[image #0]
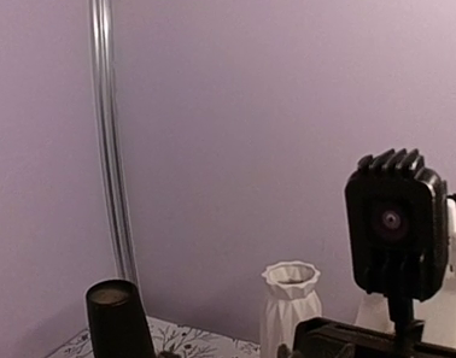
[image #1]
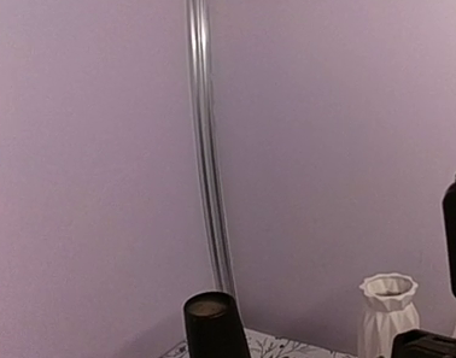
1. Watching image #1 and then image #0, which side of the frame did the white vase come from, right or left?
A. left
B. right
B. right
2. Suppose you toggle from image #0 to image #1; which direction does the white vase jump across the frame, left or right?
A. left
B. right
B. right
